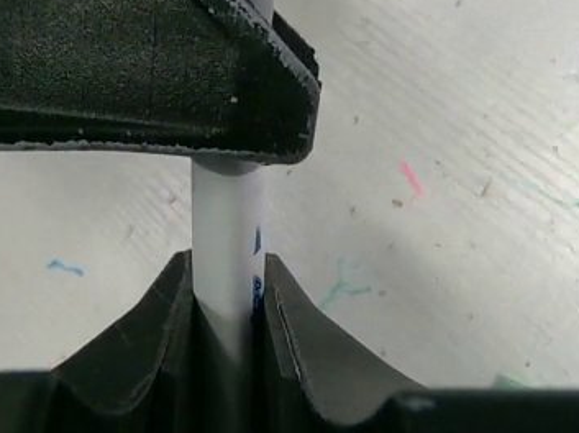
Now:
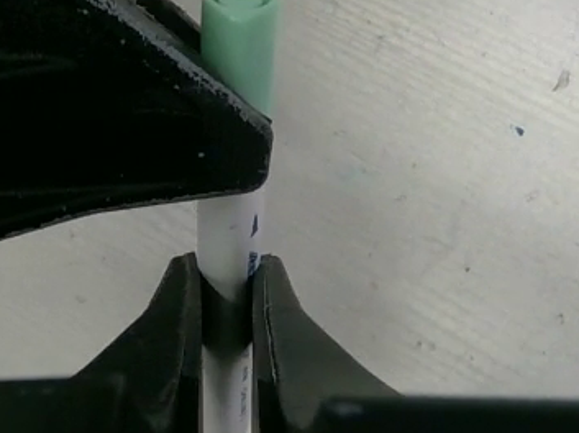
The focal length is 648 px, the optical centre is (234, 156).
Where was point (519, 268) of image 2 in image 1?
out of view
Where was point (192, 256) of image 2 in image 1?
on the gripper
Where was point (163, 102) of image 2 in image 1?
moved
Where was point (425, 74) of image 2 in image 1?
out of view
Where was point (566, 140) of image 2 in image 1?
out of view
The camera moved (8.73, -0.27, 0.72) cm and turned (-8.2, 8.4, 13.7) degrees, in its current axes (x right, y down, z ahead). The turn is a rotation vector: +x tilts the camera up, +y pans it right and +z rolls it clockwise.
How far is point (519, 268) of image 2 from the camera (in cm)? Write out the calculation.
Match in image 1: out of view, so can't triangulate
Depth ≈ 21.2 cm
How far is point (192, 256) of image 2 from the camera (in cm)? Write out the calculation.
Match in image 1: it moves with the camera, so can't triangulate
Depth ≈ 13.8 cm
